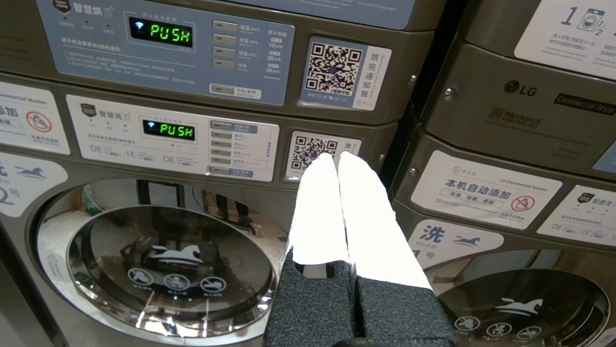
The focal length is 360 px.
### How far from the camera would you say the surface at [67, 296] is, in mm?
765 millimetres

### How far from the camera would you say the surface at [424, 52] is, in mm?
462 millimetres

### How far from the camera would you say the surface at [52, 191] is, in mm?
581 millimetres

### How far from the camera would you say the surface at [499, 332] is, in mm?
841 millimetres

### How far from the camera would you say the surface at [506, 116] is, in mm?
466 millimetres

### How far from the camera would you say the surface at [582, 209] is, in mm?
554 millimetres

